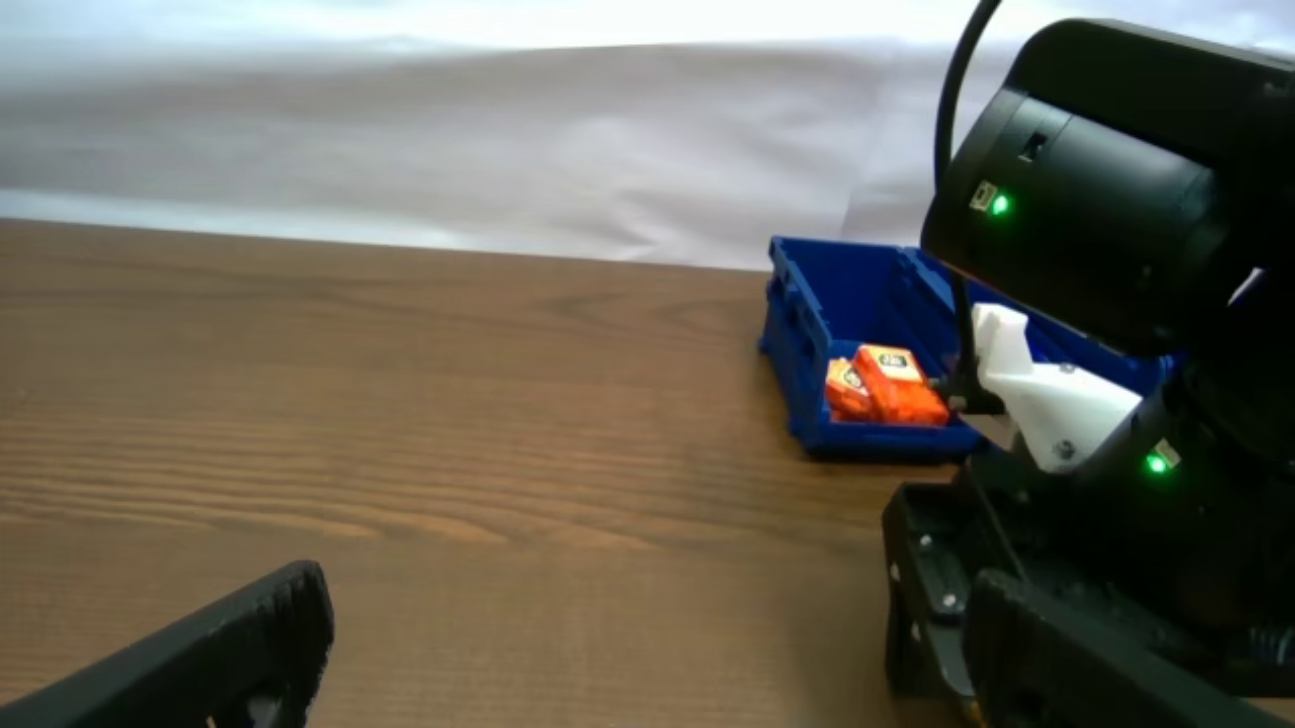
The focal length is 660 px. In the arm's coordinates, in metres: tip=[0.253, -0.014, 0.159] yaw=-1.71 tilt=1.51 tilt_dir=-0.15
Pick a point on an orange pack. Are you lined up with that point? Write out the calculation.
Orange pack: pixel (905, 403)
Where the gripper would land, going straight down: below the picture
Error right in the picture ≈ 0.152 m
Error up in the picture ≈ 0.258 m
Picture right, in the arm's axes = (cos(yaw), sin(yaw)) = (cos(-1.71), sin(-1.71)) = (-0.139, -0.990)
Picture up, in the arm's axes = (-sin(yaw), cos(yaw)) = (0.990, -0.139)
Move = error right · picture right + error up · picture up = 0.152 · (-0.139, -0.990) + 0.258 · (0.990, -0.139) = (0.234, -0.186) m
Goal = tip + move = (0.253, -0.014) + (0.234, -0.186) = (0.487, -0.200) m
Length of the move = √(0.234² + (-0.186)²) = 0.299 m
Lined up (within 0.02 m)? 0.299 ≥ 0.02, so no
